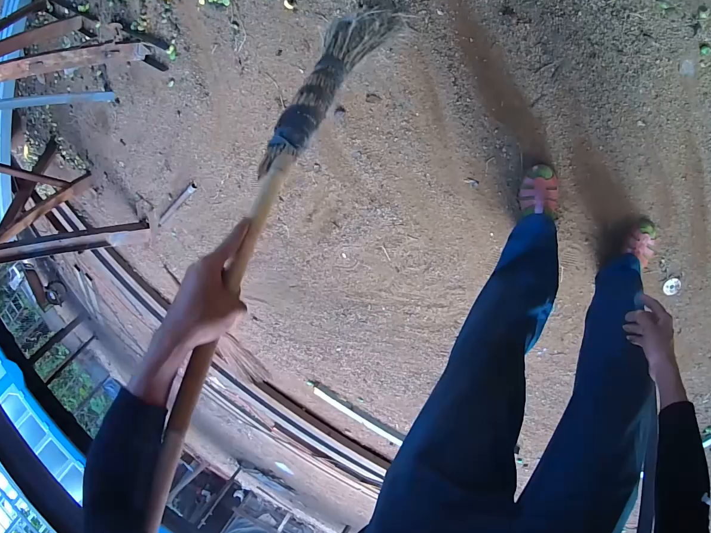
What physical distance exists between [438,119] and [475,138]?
10.4 centimetres

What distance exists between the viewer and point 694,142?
0.552 metres

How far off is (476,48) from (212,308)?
0.765m

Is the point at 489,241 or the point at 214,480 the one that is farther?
the point at 214,480

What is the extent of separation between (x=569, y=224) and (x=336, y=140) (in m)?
0.685

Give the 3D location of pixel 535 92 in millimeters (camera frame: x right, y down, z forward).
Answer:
(411, -389, 694)

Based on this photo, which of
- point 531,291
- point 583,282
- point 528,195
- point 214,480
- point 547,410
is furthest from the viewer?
point 214,480

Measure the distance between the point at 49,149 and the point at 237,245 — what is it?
8.863 ft

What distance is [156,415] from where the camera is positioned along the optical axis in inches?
12.92

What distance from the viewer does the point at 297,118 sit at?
1.653 ft

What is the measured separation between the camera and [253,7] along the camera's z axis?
0.837m

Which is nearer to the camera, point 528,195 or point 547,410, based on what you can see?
point 528,195

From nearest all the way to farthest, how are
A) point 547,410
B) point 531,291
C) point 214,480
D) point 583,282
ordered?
1. point 531,291
2. point 583,282
3. point 547,410
4. point 214,480

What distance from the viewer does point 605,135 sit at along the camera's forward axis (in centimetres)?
66.5

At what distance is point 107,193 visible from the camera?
6.089 feet

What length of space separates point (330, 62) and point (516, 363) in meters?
0.619

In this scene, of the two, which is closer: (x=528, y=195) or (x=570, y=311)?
(x=528, y=195)

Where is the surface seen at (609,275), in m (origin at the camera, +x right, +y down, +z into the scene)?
(0.645, 0.034, 0.774)

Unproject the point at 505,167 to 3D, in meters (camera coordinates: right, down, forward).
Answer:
(0.375, -0.241, 0.839)

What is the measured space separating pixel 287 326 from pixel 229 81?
111.2 centimetres

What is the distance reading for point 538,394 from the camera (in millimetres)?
1228

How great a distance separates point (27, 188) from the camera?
5.024 ft

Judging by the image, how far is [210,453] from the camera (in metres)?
5.029
